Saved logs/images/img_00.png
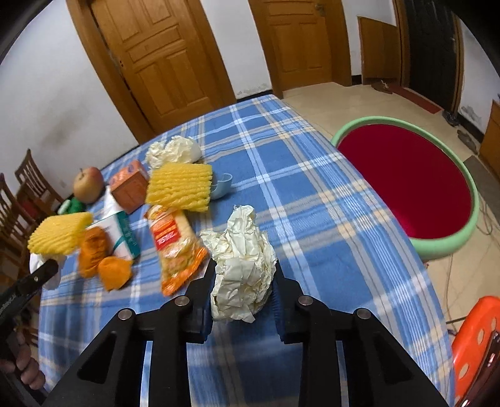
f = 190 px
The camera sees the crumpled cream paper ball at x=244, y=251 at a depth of 0.100 metres.
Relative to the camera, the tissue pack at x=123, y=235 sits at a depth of 0.166 metres.
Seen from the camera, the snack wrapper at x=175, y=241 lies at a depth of 0.151 metres.
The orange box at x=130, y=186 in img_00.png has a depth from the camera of 0.202 metres.
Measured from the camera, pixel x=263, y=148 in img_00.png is 0.229 metres away.
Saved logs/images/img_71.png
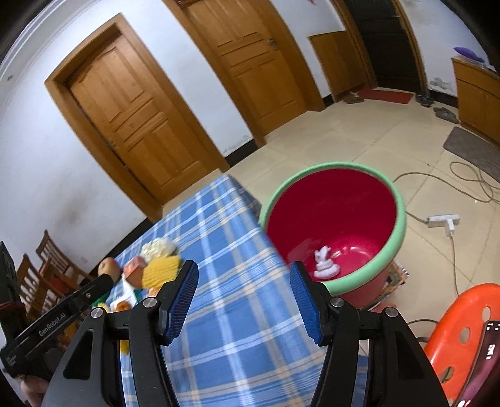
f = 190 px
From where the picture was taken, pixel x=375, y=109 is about 1.379 metres away.
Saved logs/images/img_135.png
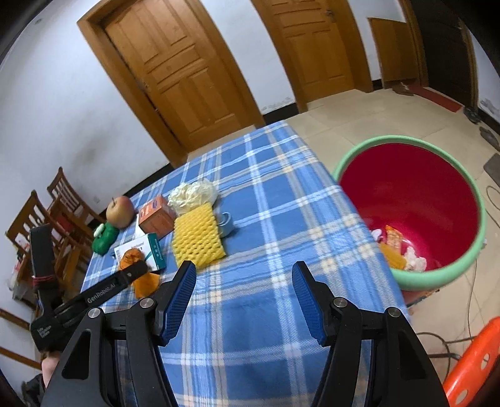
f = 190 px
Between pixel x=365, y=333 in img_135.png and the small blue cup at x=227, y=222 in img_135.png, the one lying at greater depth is the small blue cup at x=227, y=222 in img_135.png.
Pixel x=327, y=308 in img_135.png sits 0.070 metres from the camera.
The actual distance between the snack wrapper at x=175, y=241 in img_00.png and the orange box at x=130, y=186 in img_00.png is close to 0.112 metres.
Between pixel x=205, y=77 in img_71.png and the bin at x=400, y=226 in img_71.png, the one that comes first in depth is the bin at x=400, y=226 in img_71.png.
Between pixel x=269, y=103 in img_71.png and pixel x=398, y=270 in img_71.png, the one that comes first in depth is pixel x=398, y=270 in img_71.png.
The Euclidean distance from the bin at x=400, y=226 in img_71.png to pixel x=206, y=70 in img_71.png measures 1.778 metres.
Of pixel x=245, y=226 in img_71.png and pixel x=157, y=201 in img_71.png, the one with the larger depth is pixel x=157, y=201 in img_71.png.
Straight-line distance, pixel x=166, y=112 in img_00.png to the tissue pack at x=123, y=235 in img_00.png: 1.895 metres.
